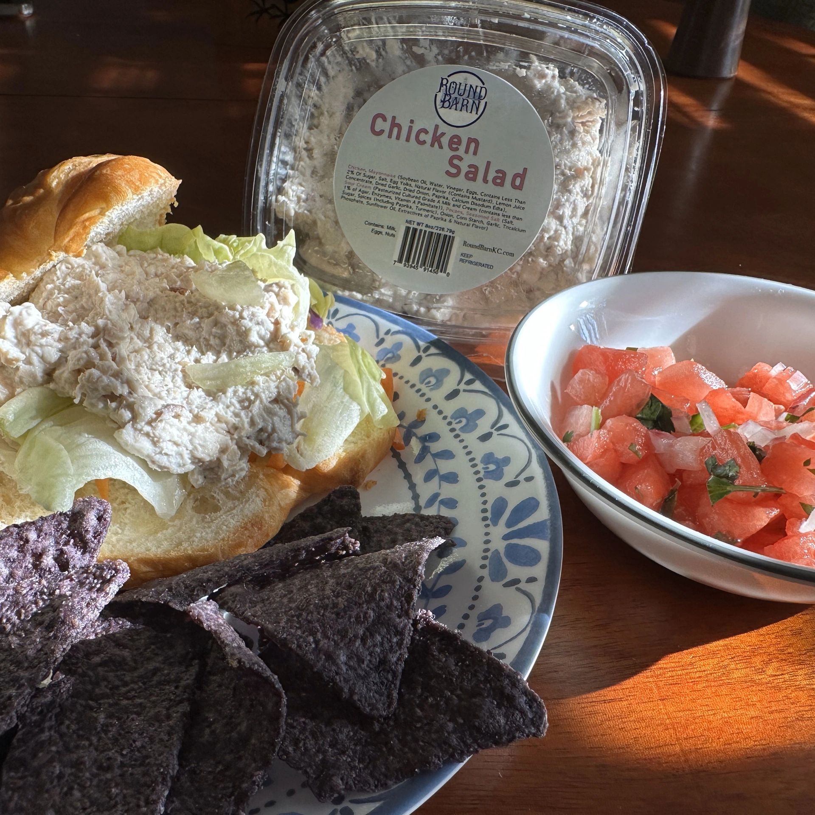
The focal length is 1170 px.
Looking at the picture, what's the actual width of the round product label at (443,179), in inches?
2.9in
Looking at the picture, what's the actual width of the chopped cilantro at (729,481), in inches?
0.5in
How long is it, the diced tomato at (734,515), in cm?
2.1cm
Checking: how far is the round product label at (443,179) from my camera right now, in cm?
37.2cm
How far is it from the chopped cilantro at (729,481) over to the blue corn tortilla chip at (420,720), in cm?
9.9cm
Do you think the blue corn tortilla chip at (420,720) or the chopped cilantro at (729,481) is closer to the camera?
The blue corn tortilla chip
